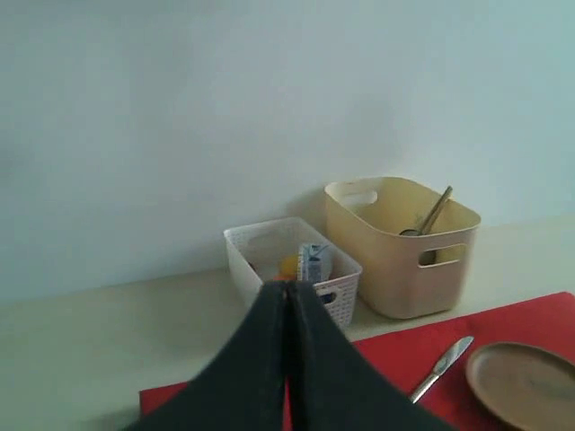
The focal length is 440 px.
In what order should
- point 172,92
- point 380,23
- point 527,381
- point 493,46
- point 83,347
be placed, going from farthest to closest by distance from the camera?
point 493,46 → point 380,23 → point 172,92 → point 83,347 → point 527,381

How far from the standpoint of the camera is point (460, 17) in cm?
75.5

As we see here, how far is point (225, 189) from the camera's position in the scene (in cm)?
73.8

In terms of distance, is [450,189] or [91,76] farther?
[450,189]

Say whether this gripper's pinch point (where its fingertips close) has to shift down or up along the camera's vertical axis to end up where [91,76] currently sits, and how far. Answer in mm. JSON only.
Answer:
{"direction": "up", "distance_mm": 195}

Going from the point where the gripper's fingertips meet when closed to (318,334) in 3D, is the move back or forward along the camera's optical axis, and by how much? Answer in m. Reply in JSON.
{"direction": "back", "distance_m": 0.032}

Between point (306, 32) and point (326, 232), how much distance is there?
357mm

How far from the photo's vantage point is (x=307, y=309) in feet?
0.321

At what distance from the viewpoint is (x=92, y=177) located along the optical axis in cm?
66.5

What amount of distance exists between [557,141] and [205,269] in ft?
2.506

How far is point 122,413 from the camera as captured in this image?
49.6 centimetres

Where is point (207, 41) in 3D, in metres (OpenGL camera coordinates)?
(-0.114, 0.223, -0.643)

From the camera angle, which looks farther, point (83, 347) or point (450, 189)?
point (450, 189)

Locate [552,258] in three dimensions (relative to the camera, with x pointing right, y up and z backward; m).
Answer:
(0.493, -0.116, -0.827)

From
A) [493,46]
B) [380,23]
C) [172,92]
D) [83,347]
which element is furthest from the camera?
[493,46]

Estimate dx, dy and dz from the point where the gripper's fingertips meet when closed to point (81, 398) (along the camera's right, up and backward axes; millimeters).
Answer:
(-238, -203, -397)

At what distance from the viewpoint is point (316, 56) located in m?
0.701

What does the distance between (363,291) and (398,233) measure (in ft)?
0.646

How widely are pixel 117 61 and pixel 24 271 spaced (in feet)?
1.156

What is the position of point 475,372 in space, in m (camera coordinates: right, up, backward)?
(0.227, -0.211, -0.533)

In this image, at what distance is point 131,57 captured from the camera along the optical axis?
62.0cm

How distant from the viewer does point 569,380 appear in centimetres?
52.4

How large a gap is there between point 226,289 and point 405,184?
37.3 centimetres

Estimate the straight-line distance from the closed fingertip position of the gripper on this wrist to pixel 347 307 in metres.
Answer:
0.528

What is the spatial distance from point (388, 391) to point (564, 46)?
98.1 centimetres

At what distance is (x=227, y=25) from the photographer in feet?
2.112

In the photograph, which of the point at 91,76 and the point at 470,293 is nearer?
the point at 91,76
